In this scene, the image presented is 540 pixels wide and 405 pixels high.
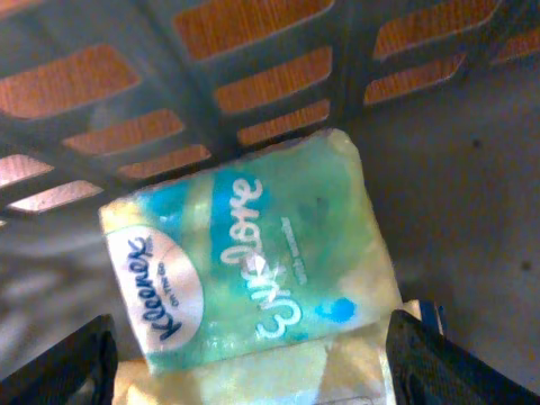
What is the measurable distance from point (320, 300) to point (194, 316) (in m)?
0.034

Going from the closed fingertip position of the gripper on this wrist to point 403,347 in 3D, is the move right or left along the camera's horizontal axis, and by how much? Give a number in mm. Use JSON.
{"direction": "right", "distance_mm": 36}

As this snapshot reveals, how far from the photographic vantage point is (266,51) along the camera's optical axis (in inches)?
2.76

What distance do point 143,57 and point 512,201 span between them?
0.121 m

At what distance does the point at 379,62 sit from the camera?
0.285 feet

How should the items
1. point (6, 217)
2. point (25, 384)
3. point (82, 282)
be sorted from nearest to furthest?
point (25, 384) → point (6, 217) → point (82, 282)

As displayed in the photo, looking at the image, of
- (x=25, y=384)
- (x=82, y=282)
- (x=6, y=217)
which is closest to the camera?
(x=25, y=384)

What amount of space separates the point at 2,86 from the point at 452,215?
12.5cm

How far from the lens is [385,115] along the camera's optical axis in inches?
4.67

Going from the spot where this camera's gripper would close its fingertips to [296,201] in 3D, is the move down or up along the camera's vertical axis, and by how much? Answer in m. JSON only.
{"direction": "up", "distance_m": 0.034}

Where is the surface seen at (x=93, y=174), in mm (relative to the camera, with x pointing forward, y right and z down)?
(101, -50, -8)

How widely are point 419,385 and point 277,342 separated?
35mm

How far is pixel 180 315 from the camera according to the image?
10.0 centimetres

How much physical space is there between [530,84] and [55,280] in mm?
181

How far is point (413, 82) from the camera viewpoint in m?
0.102

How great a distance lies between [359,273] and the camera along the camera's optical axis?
0.301ft

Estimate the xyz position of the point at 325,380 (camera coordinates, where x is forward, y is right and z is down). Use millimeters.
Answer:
(102, 15, 50)

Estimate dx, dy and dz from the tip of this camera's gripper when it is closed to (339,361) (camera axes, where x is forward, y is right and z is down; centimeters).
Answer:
(0.7, 2.4, 1.0)

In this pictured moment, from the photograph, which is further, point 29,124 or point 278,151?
point 278,151

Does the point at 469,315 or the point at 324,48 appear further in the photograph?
the point at 469,315

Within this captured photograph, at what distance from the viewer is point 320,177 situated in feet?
0.306

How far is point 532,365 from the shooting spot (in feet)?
0.383

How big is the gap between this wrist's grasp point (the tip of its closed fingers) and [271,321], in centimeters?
0.6

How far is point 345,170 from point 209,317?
0.053 m

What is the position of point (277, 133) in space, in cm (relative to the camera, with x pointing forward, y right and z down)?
(10.8, 0.2, -2.0)

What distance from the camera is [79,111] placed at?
0.235ft

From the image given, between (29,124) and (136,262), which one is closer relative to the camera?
(29,124)
